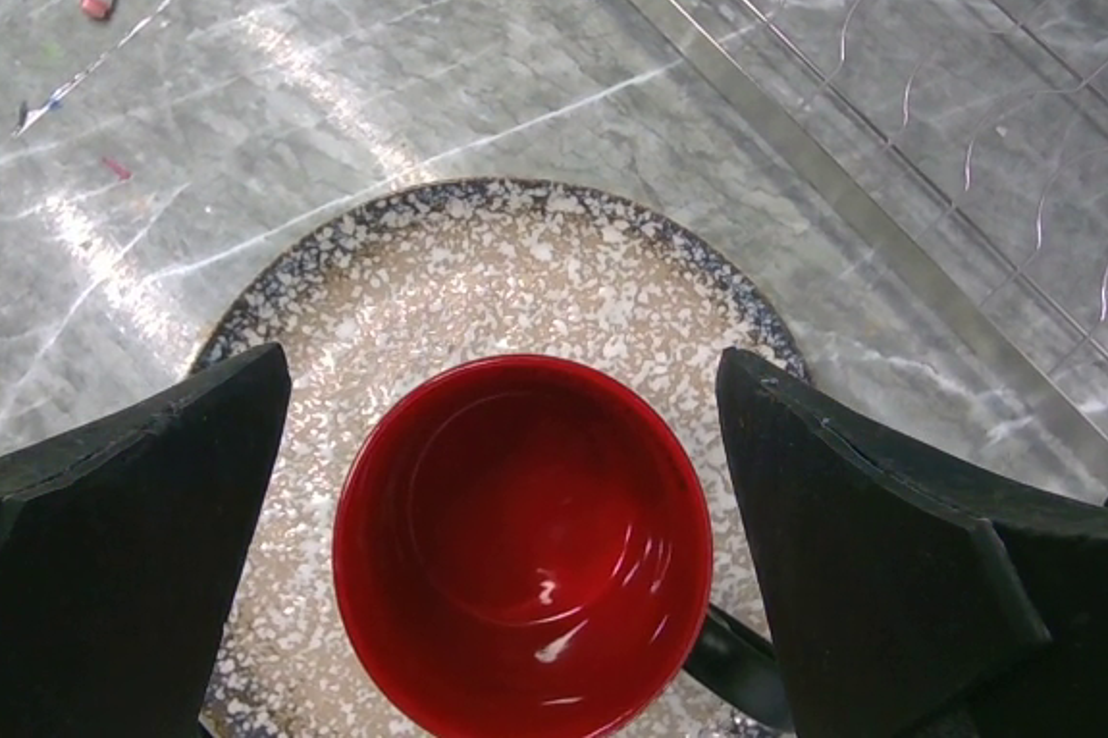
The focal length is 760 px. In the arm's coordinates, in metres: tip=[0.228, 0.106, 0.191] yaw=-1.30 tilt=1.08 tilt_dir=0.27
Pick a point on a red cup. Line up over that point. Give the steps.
Red cup: at (523, 555)
Going straight down, the gripper lands at: (515, 399)
Gap right in the image ≈ 0.003 m
Gap up in the image ≈ -0.060 m
Image right, in the arm's axes = (cos(yaw), sin(yaw)) = (cos(-1.30), sin(-1.30)) = (0.267, -0.964)
Image up, in the arm's axes = (-sin(yaw), cos(yaw)) = (0.964, 0.267)
Move = gap right × image right + gap up × image up = 0.003 × (0.267, -0.964) + (-0.060) × (0.964, 0.267) = (-0.057, -0.019) m
New position = tip + move = (0.228, 0.106) + (-0.057, -0.019) = (0.171, 0.087) m
Length of the move = √((-0.057)² + (-0.019)²) = 0.060 m
Already lined up (within 0.02 m)? 0.060 ≥ 0.02, so no
